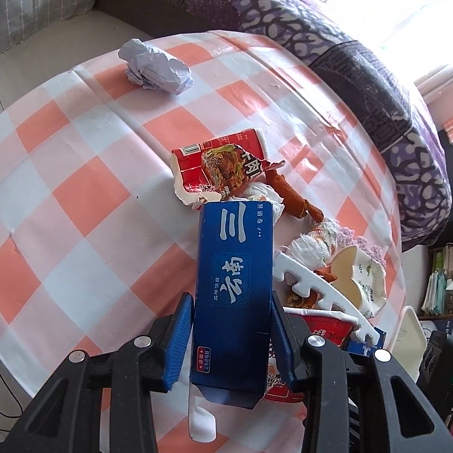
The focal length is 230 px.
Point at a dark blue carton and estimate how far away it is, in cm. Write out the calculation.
Location: (234, 279)
Edges: (196, 301), (269, 305)
Apparent span = √((269 − 196)² + (305 − 301)²) = 73 px
True span ≈ 3.6 cm
Depth = focal length × true span / apparent span = 230 × 3.6 / 73 = 11.3 cm
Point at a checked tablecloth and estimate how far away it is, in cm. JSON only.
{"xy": [80, 191], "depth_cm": 16.2}
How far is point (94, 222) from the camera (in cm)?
16.4
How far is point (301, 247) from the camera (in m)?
0.21
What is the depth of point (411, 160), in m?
0.38
